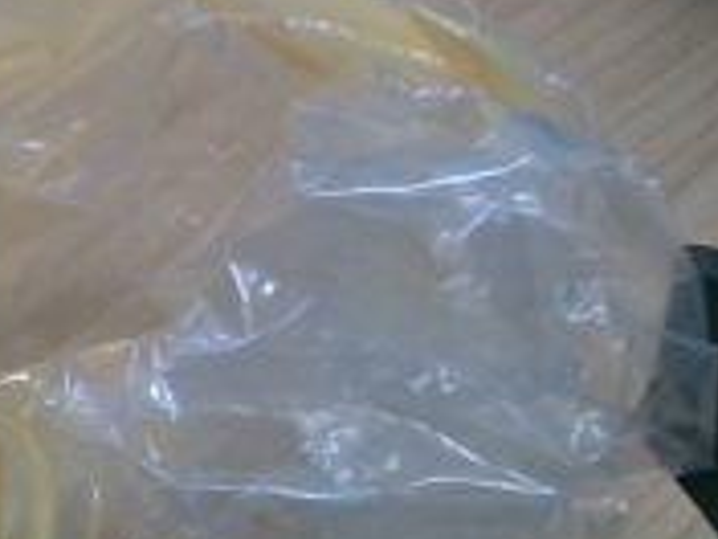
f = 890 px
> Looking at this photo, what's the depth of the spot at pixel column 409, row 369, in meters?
Close to 0.085 meters.
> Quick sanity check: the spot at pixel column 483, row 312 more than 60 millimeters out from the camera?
Yep.
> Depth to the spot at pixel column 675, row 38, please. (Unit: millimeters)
That's 216 millimeters.
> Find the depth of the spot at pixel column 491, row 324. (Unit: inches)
3.5 inches from the camera.
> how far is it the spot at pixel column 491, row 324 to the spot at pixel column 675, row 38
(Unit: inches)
My estimate is 6.0 inches.
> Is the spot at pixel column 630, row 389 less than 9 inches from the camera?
Yep.
